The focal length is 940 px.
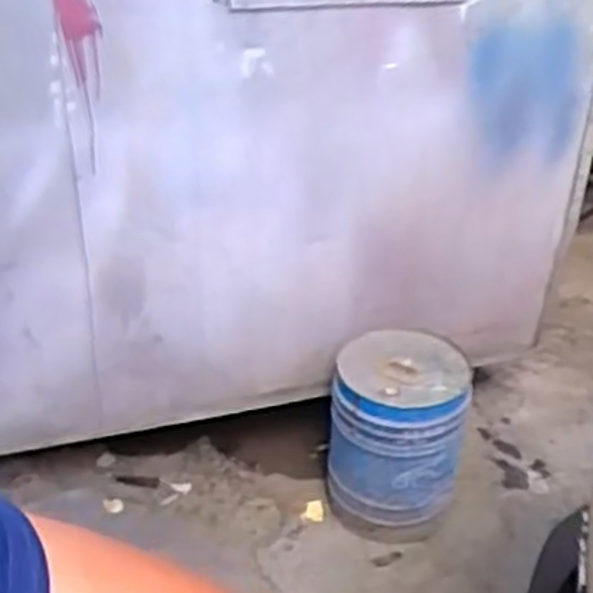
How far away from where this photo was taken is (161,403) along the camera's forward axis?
6.225 ft

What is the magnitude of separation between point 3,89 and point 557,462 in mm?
1508

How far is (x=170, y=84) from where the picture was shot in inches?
58.44

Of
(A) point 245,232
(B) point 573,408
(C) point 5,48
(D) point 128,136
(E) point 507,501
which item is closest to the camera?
(C) point 5,48

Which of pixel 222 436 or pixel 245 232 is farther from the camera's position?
pixel 222 436

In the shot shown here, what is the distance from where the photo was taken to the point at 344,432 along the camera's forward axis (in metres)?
1.880

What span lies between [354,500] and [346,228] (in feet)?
1.932

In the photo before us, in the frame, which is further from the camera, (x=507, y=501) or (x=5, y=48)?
(x=507, y=501)

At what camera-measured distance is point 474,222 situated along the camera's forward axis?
5.903ft

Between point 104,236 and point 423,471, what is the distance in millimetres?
789

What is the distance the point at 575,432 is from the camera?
7.430 feet

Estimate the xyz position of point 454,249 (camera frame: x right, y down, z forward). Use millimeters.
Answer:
(310, -92, 1851)

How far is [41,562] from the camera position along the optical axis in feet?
0.950

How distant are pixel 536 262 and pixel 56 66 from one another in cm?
106.0

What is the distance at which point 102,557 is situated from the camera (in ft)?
1.045

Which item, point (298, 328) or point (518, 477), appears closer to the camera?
point (298, 328)

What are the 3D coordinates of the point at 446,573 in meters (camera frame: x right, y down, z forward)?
(0.317, 0.583, 1.964)

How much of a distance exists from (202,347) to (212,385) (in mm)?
94

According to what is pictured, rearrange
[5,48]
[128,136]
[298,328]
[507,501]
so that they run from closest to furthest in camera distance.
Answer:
[5,48]
[128,136]
[298,328]
[507,501]

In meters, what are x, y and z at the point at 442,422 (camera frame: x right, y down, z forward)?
(0.282, 0.243, 1.811)

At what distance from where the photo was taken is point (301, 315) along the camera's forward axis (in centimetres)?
185.7

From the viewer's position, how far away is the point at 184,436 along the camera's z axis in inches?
87.95

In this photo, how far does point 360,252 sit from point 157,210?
408mm
